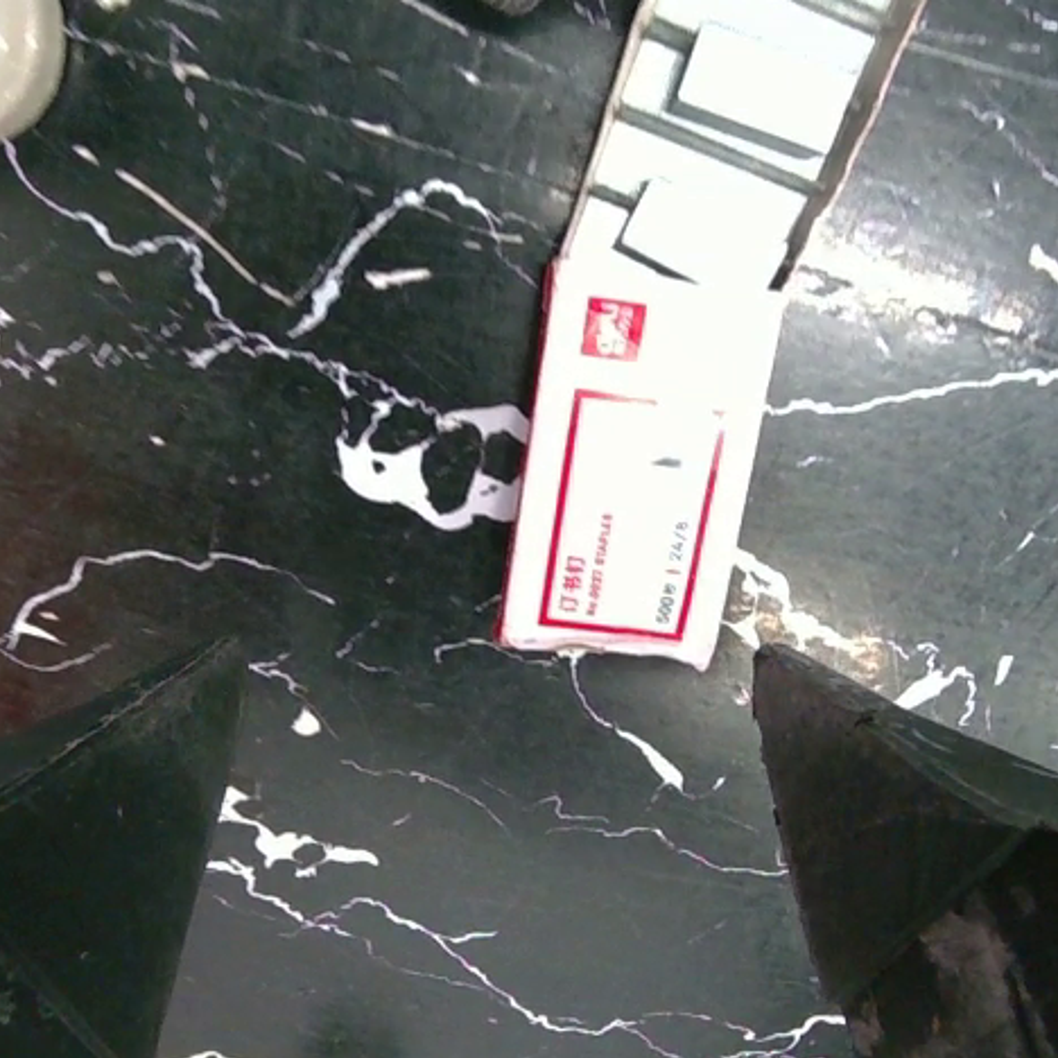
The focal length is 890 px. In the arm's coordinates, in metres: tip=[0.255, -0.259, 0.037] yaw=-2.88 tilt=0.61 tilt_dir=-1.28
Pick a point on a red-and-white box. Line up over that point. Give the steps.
Red-and-white box: at (654, 362)
Going straight down, the gripper lands at: (495, 639)
Offset right in the image ≈ 0.027 m
Offset up in the image ≈ 0.050 m
Image right, in the arm's axes = (cos(yaw), sin(yaw)) = (cos(-2.88), sin(-2.88)) = (-0.966, -0.259)
Image up, in the arm's axes = (-sin(yaw), cos(yaw)) = (0.259, -0.966)
Move = offset right × image right + offset up × image up = 0.027 × (-0.966, -0.259) + 0.050 × (0.259, -0.966) = (-0.013, -0.055) m
New position = tip + move = (0.255, -0.259) + (-0.013, -0.055) = (0.242, -0.314) m
Length of the move = √((-0.013)² + (-0.055)²) = 0.057 m
Lined up before the move (within 0.02 m)? 0.057 ≥ 0.02, so no
